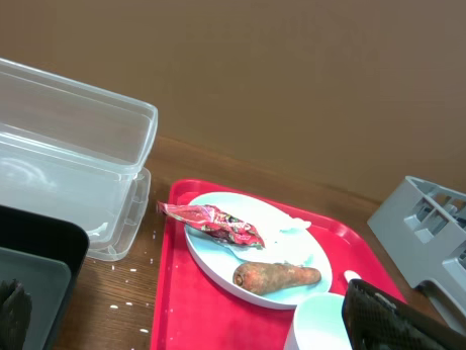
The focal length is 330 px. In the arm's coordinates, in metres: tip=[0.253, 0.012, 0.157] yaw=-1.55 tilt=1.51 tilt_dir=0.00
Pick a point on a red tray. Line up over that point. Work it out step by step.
Red tray: pixel (165, 290)
Where the gripper would land: below the image
Offset right in the image ≈ 0.033 m
Offset up in the image ≈ 0.149 m
Image right, in the arm's axes = (cos(yaw), sin(yaw)) = (cos(-1.55), sin(-1.55)) = (0.021, -1.000)
Image up, in the arm's axes = (-sin(yaw), cos(yaw)) = (1.000, 0.021)
Move = offset right * image right + offset up * image up = 0.033 * (0.021, -1.000) + 0.149 * (1.000, 0.021) = (0.150, -0.030) m
Target = tip + move = (0.253, 0.012) + (0.150, -0.030) = (0.403, -0.018) m
Length of the move = sqrt(0.150^2 + (-0.030)^2) = 0.153 m
Lined up to begin with (within 0.02 m)? 0.153 >= 0.02, so no
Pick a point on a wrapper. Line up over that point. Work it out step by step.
Wrapper: pixel (215, 222)
Where the gripper would land: below the image
Offset right in the image ≈ 0.079 m
Offset up in the image ≈ 0.233 m
Image right, in the arm's axes = (cos(yaw), sin(yaw)) = (cos(-1.55), sin(-1.55)) = (0.021, -1.000)
Image up, in the arm's axes = (-sin(yaw), cos(yaw)) = (1.000, 0.021)
Move = offset right * image right + offset up * image up = 0.079 * (0.021, -1.000) + 0.233 * (1.000, 0.021) = (0.235, -0.074) m
Target = tip + move = (0.253, 0.012) + (0.235, -0.074) = (0.488, -0.062) m
Length of the move = sqrt(0.235^2 + (-0.074)^2) = 0.246 m
Lined up to begin with (within 0.02 m)? 0.246 >= 0.02, so no
